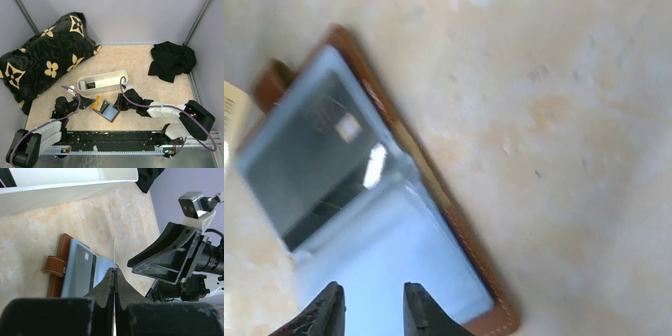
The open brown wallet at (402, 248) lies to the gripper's right.
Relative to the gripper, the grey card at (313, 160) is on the left.
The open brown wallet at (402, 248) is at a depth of 190mm.
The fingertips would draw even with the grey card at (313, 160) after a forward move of 81mm.
